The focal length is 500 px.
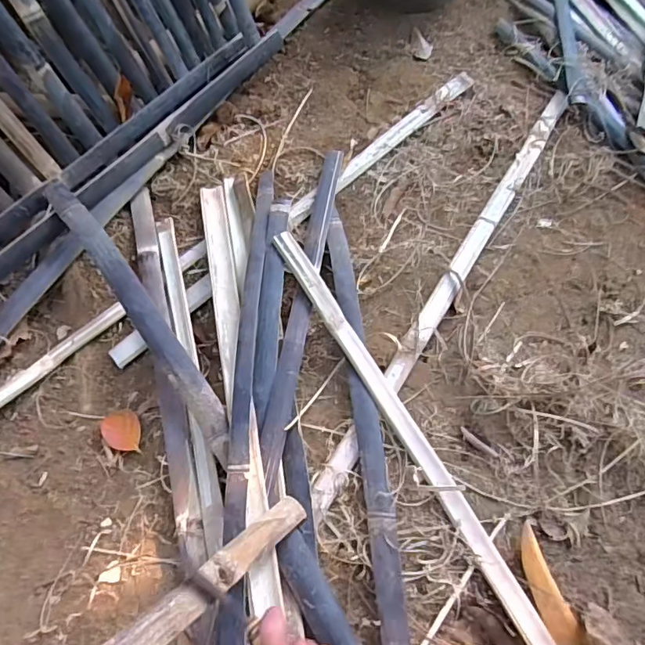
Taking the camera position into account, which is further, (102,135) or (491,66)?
(491,66)

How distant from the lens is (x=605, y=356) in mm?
715

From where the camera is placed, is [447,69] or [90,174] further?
[447,69]

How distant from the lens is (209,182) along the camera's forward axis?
935 mm

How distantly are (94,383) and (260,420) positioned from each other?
0.991 ft

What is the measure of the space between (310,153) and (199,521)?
680 millimetres

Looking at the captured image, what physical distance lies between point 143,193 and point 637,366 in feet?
2.88

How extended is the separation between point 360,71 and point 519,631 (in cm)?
104.0

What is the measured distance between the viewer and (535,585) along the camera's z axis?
23.90 inches

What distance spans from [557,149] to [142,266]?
0.80 meters

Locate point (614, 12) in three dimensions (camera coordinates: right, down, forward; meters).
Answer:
(0.635, -0.672, 1.092)

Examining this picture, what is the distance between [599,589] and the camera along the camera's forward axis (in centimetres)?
61.6

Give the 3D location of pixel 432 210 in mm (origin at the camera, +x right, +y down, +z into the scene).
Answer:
(198, -203, 908)

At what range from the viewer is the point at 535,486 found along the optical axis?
0.67 m

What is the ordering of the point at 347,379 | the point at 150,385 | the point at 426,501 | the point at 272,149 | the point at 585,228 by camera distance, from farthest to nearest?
the point at 272,149 → the point at 585,228 → the point at 150,385 → the point at 347,379 → the point at 426,501

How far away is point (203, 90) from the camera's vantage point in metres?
1.01

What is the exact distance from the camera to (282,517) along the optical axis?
600 millimetres

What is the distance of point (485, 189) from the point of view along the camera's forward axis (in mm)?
920

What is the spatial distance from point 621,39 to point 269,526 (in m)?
1.17

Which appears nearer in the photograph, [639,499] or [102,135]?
[639,499]

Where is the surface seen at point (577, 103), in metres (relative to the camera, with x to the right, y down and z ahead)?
(0.492, -0.423, 0.972)

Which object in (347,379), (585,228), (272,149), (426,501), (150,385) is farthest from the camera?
(272,149)

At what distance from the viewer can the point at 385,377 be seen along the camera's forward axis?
722 millimetres
